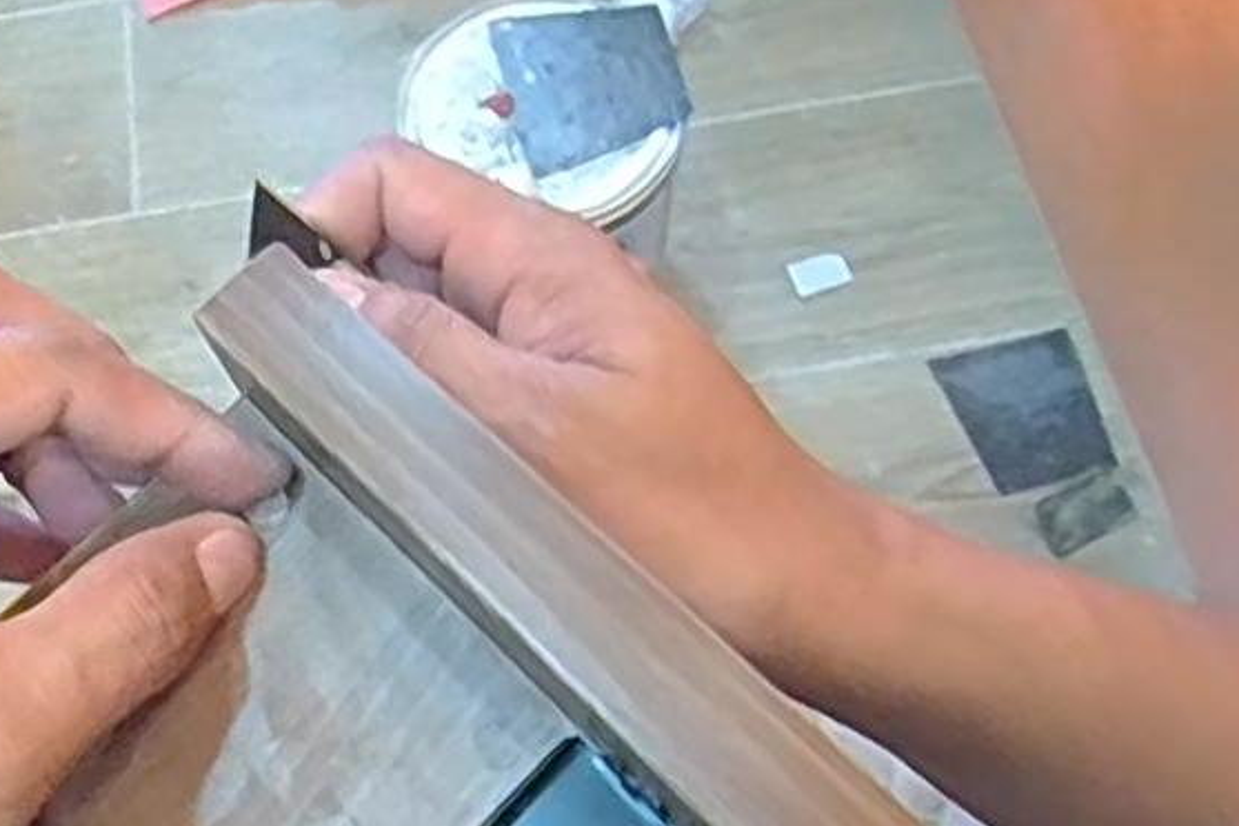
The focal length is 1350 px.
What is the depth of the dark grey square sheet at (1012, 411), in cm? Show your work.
Opposite edges: (994, 341), (1046, 489)
Physical span ≈ 10.0 cm
Apparent span = √((1046 - 994)² + (489 - 341)²) = 157 px
Distance from the camera = focal length · physical span / apparent span = 1350 · 10.0 / 157 = 86.0 cm
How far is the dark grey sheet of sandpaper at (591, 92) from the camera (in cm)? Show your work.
Opposite edges: (511, 127), (683, 75)
Physical span ≈ 10.1 cm
Apparent span = √((683 - 511)² + (127 - 75)²) = 180 px
Distance from the camera = focal length · physical span / apparent span = 1350 · 10.1 / 180 = 75.8 cm
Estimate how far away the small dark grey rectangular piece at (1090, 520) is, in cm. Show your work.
Opposite edges: (1040, 535), (1129, 490)
Physical span ≈ 6.1 cm
Apparent span = √((1129 - 1040)² + (535 - 490)²) = 100 px
Distance from the camera = focal length · physical span / apparent span = 1350 · 6.1 / 100 = 82.3 cm
